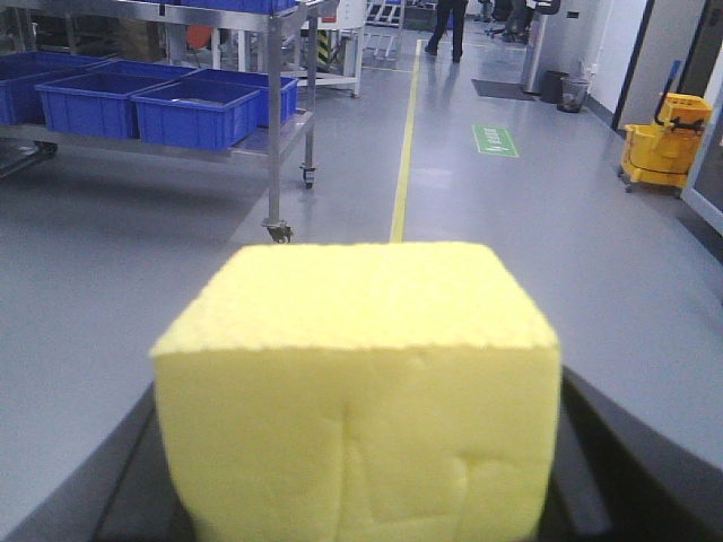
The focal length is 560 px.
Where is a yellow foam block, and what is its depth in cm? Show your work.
Pixel: (359, 390)
Opposite edges: (155, 391), (559, 391)
Apparent span = 559 - 155 = 404 px
Real span ≈ 5.5 cm
Distance from the camera = focal length · real span / apparent span = 560 · 5.5 / 404 = 7.6 cm
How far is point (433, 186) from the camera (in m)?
3.022
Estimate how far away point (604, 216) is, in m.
2.823
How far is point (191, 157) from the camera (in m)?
2.079
